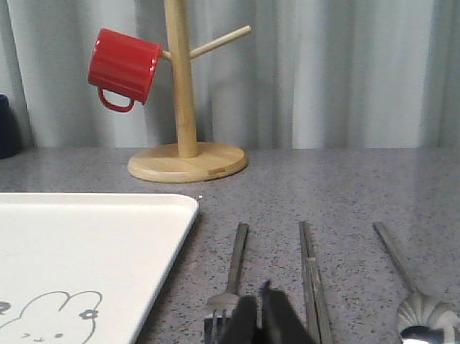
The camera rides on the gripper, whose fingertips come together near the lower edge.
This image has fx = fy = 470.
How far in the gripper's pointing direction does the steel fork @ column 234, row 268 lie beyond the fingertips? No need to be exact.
8 inches.
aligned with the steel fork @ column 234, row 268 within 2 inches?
No.
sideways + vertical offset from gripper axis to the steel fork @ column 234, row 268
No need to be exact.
Left 1 inch, then down 4 inches.
